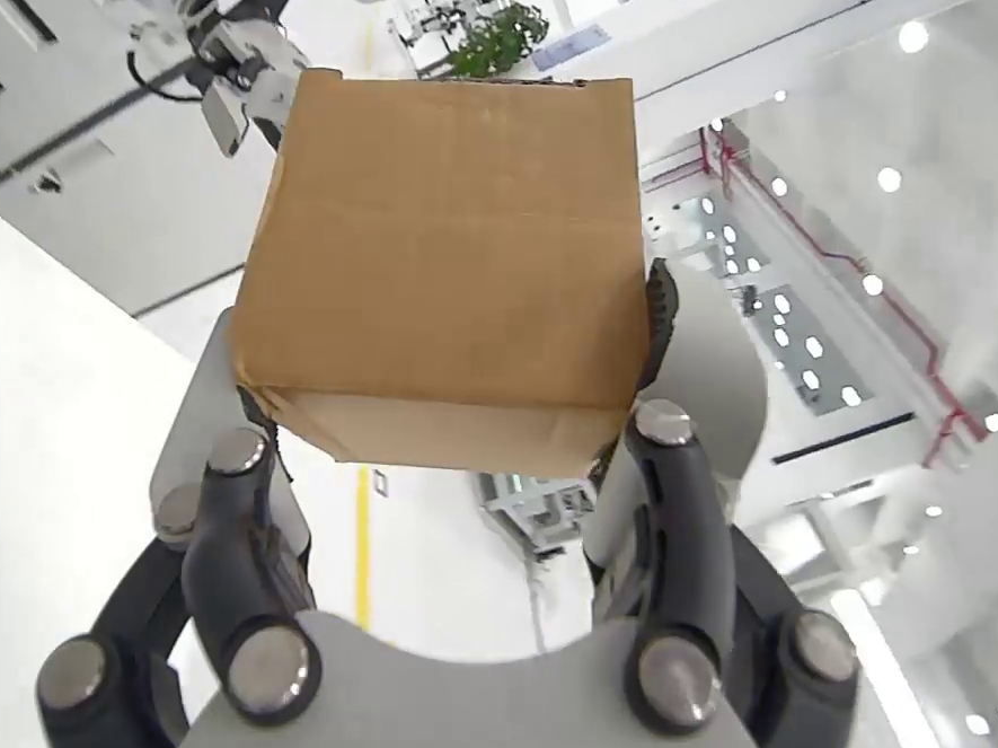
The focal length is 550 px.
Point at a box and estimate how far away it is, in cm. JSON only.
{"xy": [449, 238], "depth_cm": 11.1}
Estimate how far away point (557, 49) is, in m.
5.019
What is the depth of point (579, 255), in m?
0.109
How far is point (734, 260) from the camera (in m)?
7.318
